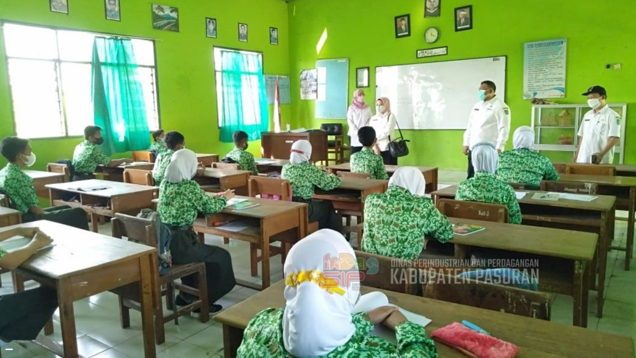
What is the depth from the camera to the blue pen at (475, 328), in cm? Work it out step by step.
Opposite edges: (461, 321), (490, 335)
Real span parallel to the image plane ≈ 9.7 cm
Apparent span = √((490 − 461)² + (335 − 321)²) = 32 px
Focal length ≈ 470 px
Distance = focal length × real span ÷ apparent span = 470 × 9.7 ÷ 32 = 142.5 cm
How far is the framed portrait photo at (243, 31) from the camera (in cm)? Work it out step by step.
Opposite edges: (242, 23), (242, 41)
Real span parallel to the image plane ≈ 36.1 cm
Apparent span = 41 − 23 = 18 px
Distance = focal length × real span ÷ apparent span = 470 × 36.1 ÷ 18 = 942.6 cm
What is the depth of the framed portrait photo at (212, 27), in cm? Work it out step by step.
Opposite edges: (211, 17), (211, 38)
Real span parallel to the image plane ≈ 37.3 cm
Apparent span = 38 − 17 = 21 px
Distance = focal length × real span ÷ apparent span = 470 × 37.3 ÷ 21 = 834.8 cm
